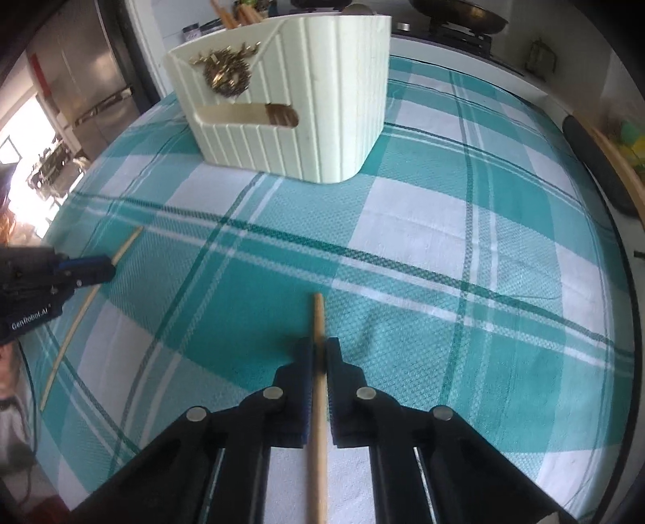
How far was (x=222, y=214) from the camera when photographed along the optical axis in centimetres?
17.5

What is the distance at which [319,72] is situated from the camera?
9.8 cm

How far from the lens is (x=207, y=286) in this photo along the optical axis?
14.9 cm

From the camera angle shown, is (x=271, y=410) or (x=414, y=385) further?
(x=414, y=385)

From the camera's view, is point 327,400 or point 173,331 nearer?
point 327,400

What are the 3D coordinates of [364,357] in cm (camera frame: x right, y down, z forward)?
(2.4, 4.1, 12.3)

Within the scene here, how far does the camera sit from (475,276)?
13.8 cm

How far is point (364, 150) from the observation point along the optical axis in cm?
17.6

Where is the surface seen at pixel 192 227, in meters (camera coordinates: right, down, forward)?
(-0.098, -0.039, 0.173)

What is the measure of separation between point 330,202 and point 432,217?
0.075 metres

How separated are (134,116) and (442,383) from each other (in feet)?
3.692

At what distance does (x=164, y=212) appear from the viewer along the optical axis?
0.185 meters

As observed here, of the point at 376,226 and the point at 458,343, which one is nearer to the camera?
the point at 458,343

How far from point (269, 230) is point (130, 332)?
0.416 feet

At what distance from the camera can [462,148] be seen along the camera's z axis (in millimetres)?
198

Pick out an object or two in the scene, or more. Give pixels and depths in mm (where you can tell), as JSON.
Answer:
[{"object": "steel fridge", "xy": [81, 81]}, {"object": "wok", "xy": [455, 15]}, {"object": "cream ribbed basket", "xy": [290, 133], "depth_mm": 144}]

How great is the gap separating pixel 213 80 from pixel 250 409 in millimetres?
185

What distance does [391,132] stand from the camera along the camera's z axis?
21.2cm
